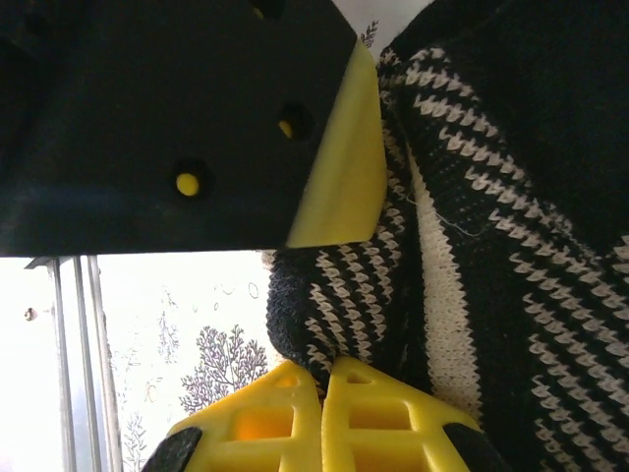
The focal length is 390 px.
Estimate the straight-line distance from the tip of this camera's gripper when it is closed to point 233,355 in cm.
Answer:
6.1

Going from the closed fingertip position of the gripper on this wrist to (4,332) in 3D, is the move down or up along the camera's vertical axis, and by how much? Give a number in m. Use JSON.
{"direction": "down", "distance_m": 0.041}

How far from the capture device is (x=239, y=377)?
14.1cm

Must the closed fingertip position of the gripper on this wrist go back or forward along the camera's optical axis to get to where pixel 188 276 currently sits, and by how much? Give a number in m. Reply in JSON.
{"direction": "forward", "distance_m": 0.070}

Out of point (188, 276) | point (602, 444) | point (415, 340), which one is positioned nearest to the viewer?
point (602, 444)

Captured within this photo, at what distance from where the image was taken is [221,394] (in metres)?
0.15

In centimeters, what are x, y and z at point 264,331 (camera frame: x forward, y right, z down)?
(13.5, -1.8, 3.4)

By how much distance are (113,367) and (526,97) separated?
0.698 ft

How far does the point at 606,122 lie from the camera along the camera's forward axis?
0.08 m

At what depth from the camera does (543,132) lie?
0.09m

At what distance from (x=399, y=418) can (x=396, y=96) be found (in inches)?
2.82

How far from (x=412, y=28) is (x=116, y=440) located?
221mm

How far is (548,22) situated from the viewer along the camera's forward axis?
0.09m

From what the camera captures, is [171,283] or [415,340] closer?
[415,340]

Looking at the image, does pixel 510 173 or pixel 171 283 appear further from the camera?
pixel 171 283

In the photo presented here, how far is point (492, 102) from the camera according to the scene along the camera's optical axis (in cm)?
8.4

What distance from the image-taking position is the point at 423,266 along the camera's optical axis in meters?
0.09

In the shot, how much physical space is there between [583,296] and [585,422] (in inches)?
0.96

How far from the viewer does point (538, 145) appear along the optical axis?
0.09 meters

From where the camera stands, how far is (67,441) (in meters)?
0.22

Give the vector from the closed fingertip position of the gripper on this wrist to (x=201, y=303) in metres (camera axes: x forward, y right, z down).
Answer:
(0.063, -0.048, -0.008)

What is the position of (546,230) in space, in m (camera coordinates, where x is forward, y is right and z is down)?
(0.078, 0.047, -0.001)

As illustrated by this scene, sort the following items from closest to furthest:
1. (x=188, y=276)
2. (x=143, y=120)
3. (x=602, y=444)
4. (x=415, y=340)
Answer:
(x=143, y=120) → (x=602, y=444) → (x=415, y=340) → (x=188, y=276)

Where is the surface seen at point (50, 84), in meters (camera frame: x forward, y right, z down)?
(0.042, -0.030, -0.017)

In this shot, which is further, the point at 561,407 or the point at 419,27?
the point at 419,27
